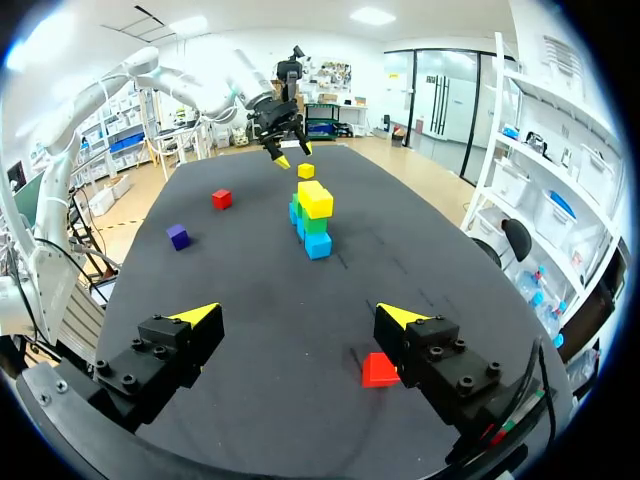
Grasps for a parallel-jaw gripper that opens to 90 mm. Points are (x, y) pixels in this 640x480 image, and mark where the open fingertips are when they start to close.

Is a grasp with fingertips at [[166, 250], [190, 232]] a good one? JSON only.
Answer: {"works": true}

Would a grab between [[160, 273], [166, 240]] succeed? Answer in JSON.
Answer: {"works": false, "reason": "slips"}

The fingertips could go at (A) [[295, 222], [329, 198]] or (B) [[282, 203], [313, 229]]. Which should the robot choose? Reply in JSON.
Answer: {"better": "A", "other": "slips"}

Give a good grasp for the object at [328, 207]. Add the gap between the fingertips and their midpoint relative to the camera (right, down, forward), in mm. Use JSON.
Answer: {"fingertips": [[289, 213], [336, 205]], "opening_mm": 73, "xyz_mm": [10, -36, 307]}

